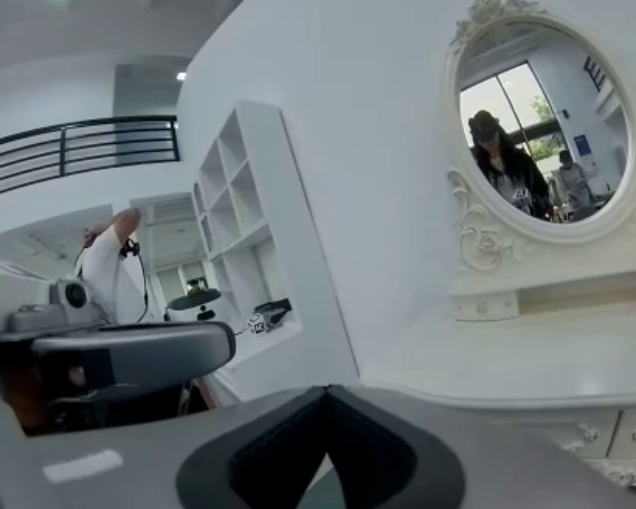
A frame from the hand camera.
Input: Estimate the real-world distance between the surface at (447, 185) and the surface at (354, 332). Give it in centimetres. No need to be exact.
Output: ~79cm
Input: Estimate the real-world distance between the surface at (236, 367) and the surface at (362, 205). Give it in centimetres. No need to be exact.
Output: ~80cm
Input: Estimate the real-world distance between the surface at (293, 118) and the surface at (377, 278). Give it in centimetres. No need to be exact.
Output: ~90cm
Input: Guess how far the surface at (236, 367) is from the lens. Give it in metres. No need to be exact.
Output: ~0.79m
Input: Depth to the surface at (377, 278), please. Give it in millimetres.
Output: ~949mm
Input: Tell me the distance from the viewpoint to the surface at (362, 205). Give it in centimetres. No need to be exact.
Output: ~93cm
